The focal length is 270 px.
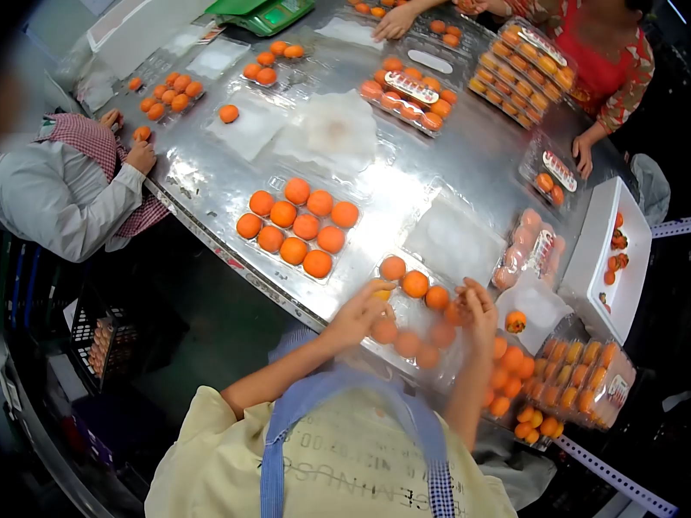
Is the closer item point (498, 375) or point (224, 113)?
point (498, 375)

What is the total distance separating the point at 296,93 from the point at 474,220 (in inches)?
20.16

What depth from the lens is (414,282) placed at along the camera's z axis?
48.7 centimetres

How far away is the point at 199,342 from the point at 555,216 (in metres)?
1.641

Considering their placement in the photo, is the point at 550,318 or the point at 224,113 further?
the point at 224,113

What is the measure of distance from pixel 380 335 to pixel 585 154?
81.9 centimetres

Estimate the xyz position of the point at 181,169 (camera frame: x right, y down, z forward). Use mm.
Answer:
(-411, -220, 544)

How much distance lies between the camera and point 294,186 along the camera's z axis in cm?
50.2

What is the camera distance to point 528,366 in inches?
17.83

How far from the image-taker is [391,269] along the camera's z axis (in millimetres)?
501

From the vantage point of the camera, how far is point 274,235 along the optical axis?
19.53 inches

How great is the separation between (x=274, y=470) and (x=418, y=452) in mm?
144

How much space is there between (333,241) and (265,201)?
0.514ft

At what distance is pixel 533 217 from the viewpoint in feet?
1.611

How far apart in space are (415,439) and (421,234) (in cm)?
38.9

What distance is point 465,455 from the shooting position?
0.250 m

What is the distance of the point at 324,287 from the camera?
1.679 feet

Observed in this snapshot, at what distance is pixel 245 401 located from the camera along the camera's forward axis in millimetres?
321

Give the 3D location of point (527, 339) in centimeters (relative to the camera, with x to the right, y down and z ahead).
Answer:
(40.7, 18.4, 47.8)

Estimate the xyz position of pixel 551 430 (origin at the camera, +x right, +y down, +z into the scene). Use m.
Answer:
(0.522, 0.448, 0.416)
